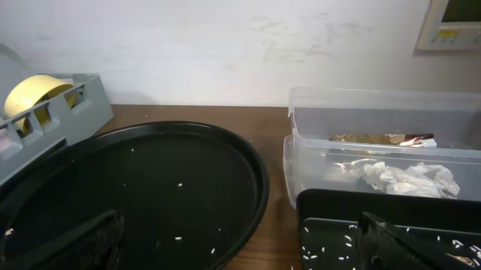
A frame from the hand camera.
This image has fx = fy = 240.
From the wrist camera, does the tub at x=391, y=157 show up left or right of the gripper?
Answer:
Going by the photo, right.
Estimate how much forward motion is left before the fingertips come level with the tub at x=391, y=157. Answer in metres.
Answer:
0.157 metres along the approach axis.
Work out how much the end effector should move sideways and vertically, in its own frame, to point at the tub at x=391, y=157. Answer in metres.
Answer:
It's 0.164 metres right and 0.060 metres down.
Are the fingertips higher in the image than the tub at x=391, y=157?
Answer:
No.
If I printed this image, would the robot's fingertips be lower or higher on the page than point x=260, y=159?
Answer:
In the image, the robot's fingertips appear lower than point x=260, y=159.
